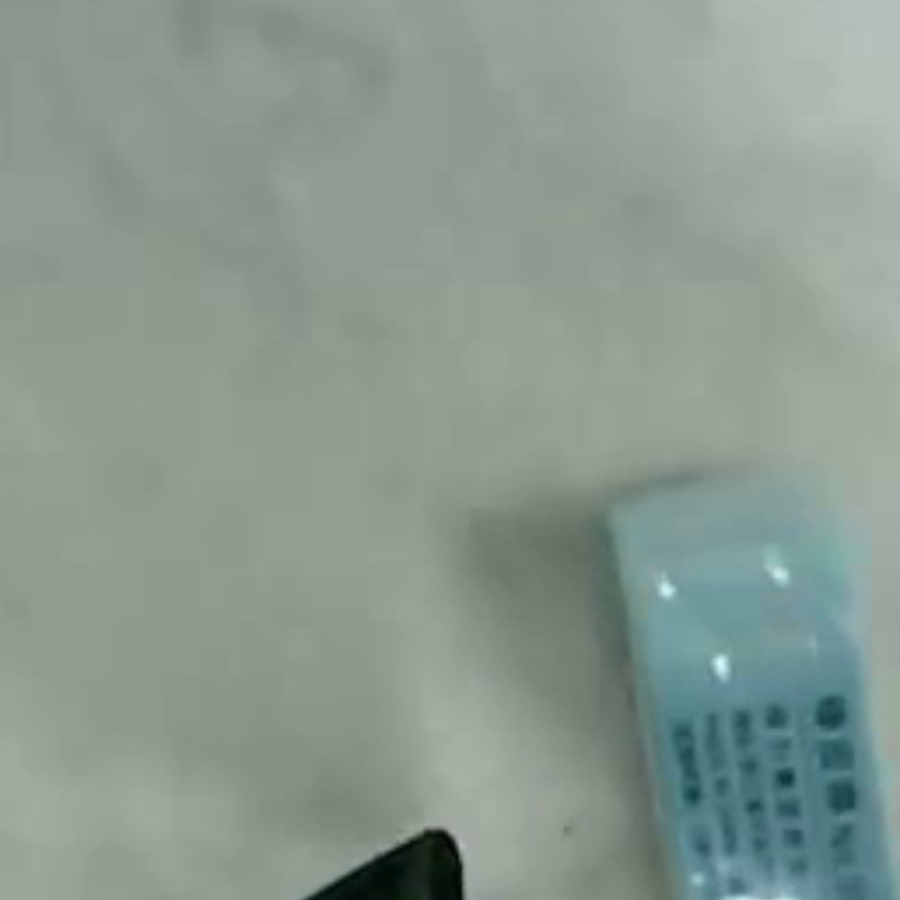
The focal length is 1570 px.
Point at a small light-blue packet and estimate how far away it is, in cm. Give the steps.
Location: (733, 569)
Edge pixels: (672, 883), (887, 850)
Size in pixels = √((887 − 672)² + (883 − 850)²) = 218 px
Actual size ≈ 1.6 cm
Distance from the camera = focal length × actual size ÷ size in pixels = 1570 × 1.6 ÷ 218 = 11.5 cm
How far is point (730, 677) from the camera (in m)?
0.12
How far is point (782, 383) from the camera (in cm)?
12.1
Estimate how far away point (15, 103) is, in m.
0.12
